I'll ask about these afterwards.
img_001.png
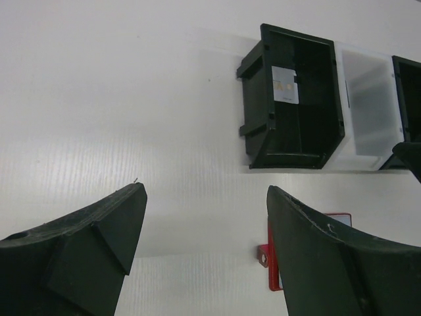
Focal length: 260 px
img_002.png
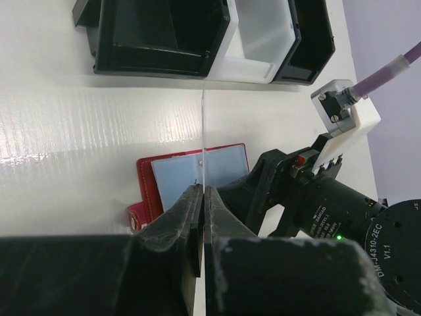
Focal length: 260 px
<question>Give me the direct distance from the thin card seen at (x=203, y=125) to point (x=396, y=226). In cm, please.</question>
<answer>About 21.4 centimeters apart.</answer>
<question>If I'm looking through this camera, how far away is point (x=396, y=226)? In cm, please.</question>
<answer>Estimated at 16.8 centimeters.</answer>
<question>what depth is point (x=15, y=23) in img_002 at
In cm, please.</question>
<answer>19.9 centimeters, roughly.</answer>
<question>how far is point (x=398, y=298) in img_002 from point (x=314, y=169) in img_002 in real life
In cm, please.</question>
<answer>~10.0 centimeters</answer>
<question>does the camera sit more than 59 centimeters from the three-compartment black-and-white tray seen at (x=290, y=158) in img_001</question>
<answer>No.</answer>
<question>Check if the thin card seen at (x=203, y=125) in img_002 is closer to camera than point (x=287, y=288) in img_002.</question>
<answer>No.</answer>
